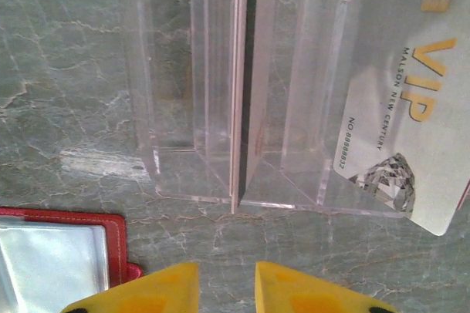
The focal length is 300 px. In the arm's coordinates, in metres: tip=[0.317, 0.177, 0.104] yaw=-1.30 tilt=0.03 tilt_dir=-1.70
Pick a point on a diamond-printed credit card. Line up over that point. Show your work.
Diamond-printed credit card: at (404, 146)
Where the gripper would land: (222, 154)
Offset right in the image ≈ 0.065 m
Offset up in the image ≈ 0.029 m
Image right, in the arm's axes = (cos(yaw), sin(yaw)) = (cos(-1.30), sin(-1.30)) = (0.267, -0.964)
Image up, in the arm's axes = (-sin(yaw), cos(yaw)) = (0.964, 0.267)
Move = offset right × image right + offset up × image up = 0.065 × (0.267, -0.964) + 0.029 × (0.964, 0.267) = (0.045, -0.055) m
Goal = tip + move = (0.317, 0.177) + (0.045, -0.055) = (0.362, 0.122) m
Distance to move = √(0.045² + (-0.055)²) = 0.071 m
Lined up before the move (within 0.02 m)? 0.071 ≥ 0.02, so no
